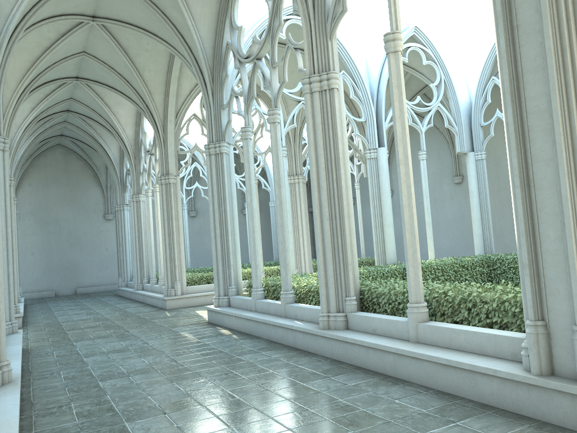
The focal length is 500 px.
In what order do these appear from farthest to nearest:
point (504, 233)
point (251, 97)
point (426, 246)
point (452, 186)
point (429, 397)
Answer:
point (426, 246)
point (452, 186)
point (504, 233)
point (251, 97)
point (429, 397)

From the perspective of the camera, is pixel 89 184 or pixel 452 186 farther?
pixel 89 184

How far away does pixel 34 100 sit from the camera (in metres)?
17.1

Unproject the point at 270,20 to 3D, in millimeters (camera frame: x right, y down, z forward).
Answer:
(-329, -3518, 8978)

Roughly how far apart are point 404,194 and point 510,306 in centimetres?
170

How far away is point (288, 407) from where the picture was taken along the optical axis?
492cm

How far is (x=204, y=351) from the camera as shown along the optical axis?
317 inches

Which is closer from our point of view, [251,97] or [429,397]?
[429,397]

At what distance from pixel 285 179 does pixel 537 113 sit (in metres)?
8.42

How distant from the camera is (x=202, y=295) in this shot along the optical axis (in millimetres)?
15438

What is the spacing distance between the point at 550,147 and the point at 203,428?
384cm

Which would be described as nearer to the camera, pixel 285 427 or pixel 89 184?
pixel 285 427

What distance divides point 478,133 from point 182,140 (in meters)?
14.6

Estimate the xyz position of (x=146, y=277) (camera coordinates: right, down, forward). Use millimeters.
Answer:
(-5490, 2359, 19283)

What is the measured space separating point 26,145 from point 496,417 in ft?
69.2

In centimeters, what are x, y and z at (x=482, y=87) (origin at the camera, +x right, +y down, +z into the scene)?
(589, -393, 1520)

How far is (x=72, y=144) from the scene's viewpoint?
24782 millimetres

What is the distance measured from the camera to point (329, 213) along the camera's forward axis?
7246mm

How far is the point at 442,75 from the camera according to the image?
15.0 meters

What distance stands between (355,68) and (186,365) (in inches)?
371

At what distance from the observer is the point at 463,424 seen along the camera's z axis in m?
4.14

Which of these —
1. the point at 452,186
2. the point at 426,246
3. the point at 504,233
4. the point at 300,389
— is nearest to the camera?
the point at 300,389

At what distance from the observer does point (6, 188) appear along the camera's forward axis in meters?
9.51
